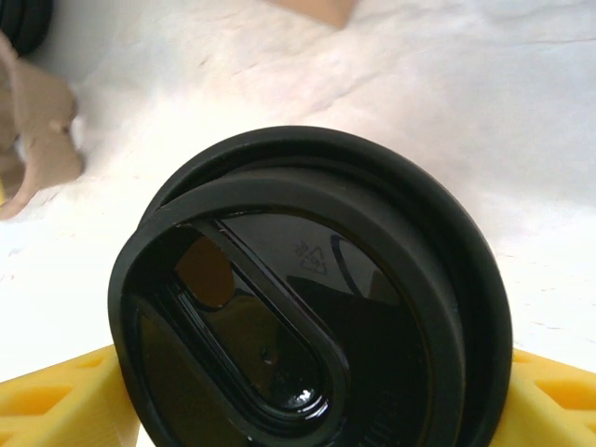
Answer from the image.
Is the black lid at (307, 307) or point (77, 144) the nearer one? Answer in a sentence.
Of point (77, 144) and the black lid at (307, 307), the one nearer the lens is the black lid at (307, 307).
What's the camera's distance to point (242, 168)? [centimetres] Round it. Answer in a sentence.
Point (242, 168) has a depth from the camera of 8 cm.
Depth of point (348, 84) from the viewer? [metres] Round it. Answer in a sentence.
From the viewpoint of this photo, point (348, 84) is 0.18 m away.
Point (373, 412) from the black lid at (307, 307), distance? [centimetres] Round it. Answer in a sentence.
distance from point (373, 412) to the black lid at (307, 307) is roughly 2 cm
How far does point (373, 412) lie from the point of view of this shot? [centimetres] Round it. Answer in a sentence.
In camera coordinates, point (373, 412) has a depth of 7 cm.
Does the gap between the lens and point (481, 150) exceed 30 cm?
no
